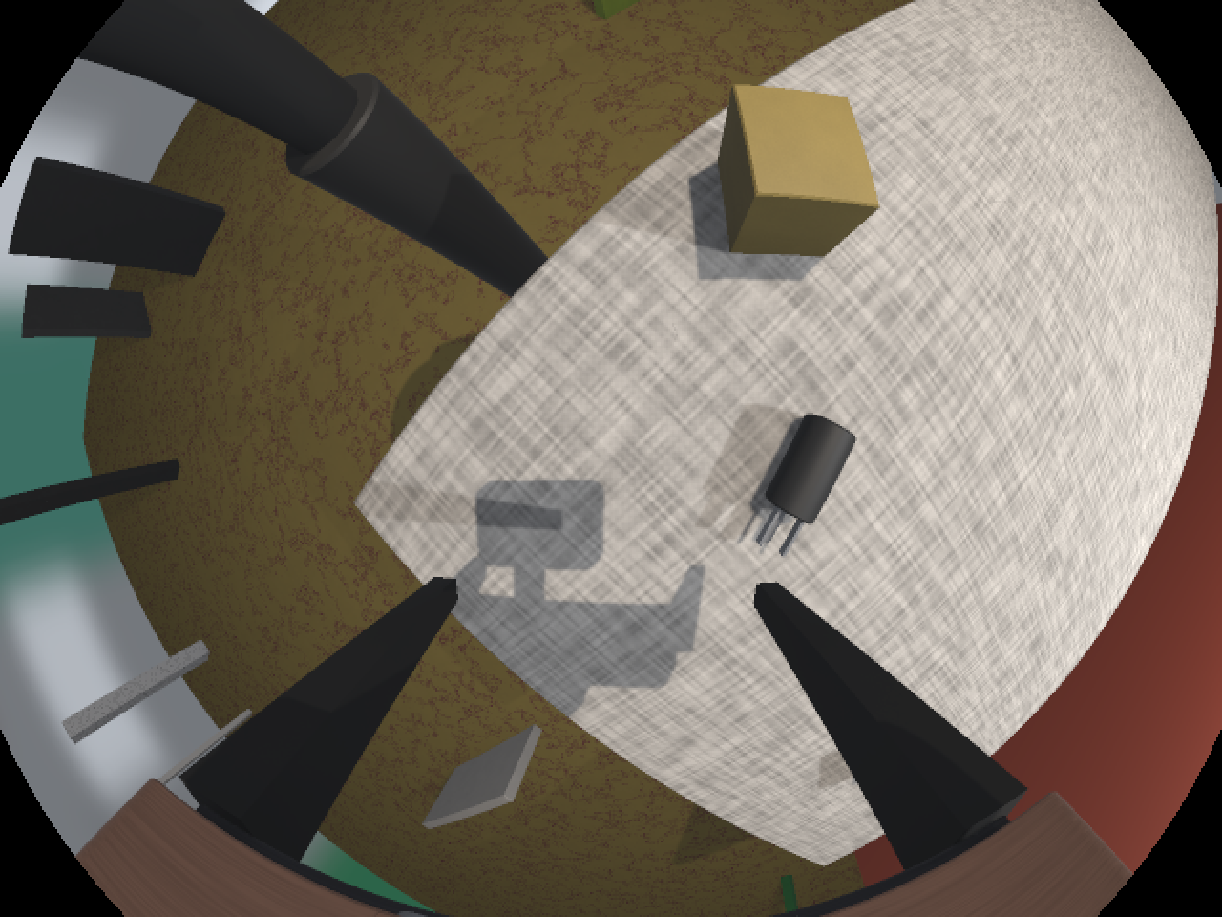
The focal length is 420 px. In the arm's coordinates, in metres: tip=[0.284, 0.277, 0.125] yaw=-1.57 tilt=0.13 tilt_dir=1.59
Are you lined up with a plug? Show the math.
Plug: pixel (806, 476)
Where the gripper would land: (627, 526)
Offset right in the image ≈ 0.076 m
Offset up in the image ≈ 0.033 m
Image right, in the arm's axes = (cos(yaw), sin(yaw)) = (cos(-1.57), sin(-1.57)) = (0.001, -1.000)
Image up, in the arm's axes = (-sin(yaw), cos(yaw)) = (1.000, 0.001)
Move = offset right × image right + offset up × image up = 0.076 × (0.001, -1.000) + 0.033 × (1.000, 0.001) = (0.033, -0.076) m
New position = tip + move = (0.284, 0.277) + (0.033, -0.076) = (0.317, 0.201) m
Length of the move = √(0.033² + (-0.076)²) = 0.083 m
Lined up (within 0.02 m)? 0.083 ≥ 0.02, so no
